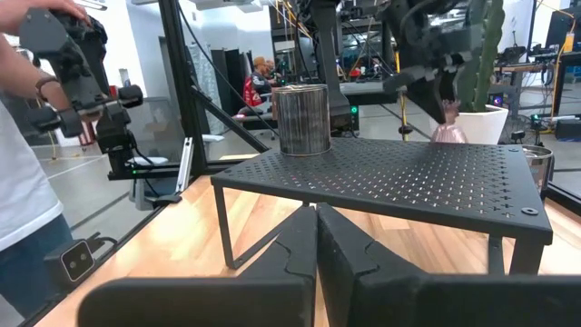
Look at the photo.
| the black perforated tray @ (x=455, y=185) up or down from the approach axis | Down |
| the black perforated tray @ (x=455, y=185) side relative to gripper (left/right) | Right |
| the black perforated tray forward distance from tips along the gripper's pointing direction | 14.9 centimeters |
